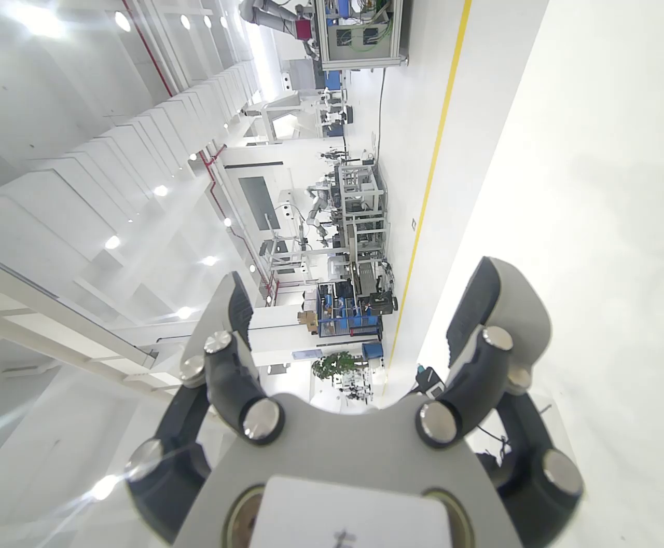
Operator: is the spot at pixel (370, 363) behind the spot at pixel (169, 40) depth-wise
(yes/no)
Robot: yes
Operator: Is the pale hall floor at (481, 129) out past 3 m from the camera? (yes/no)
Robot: no
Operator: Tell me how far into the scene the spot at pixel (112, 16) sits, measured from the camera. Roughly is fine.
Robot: approx. 3.1 m
